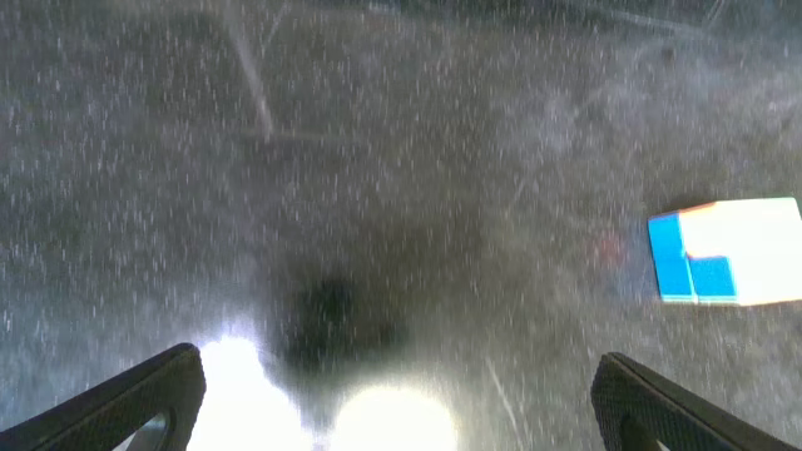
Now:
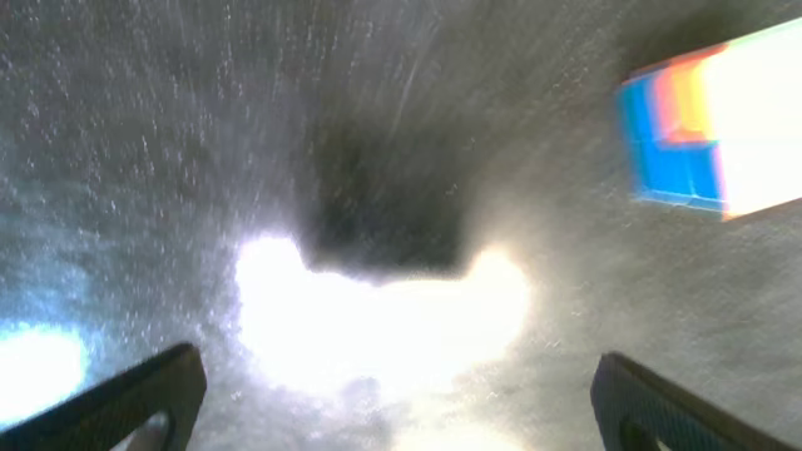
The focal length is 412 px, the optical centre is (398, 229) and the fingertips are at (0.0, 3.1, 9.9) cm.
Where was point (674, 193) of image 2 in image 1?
[682, 295]
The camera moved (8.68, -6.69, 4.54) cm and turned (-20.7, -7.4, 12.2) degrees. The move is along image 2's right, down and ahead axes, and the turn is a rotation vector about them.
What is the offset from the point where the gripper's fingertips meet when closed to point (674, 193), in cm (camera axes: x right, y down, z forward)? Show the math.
Match in image 1: (682, 295)
Lens distortion: small
With the camera's turn undone = (682, 295) rotated by (20.7, 7.4, -12.2) degrees = (774, 66)
Disparity in y = 66 − 193 = -127 px
Pixels from centre = 66 − 229 = -163 px
Depth = (focal length × move down − pixels from centre × move ahead) / disparity = (412 × (-6.69) − (-163) × 4.54) / (-127) = (-2756.28 − (-740.02)) / (-127) = -2016.26 / (-127) = 15.9 cm
Right of the camera = (x − centre x) × depth / focal length = (674 − 398) × 15.9 / 412 = 10.7 cm
Down from the camera = (y − centre y) × depth / focal length = (193 − 229) × 15.9 / 412 = -1.4 cm
Offset = (right, down, depth) − fingertips = (10.7, -1.4, 15.9) − (0.0, 3.1, 9.9) = (10.7, -4.5, 6.0) cm
Between the fingers? no
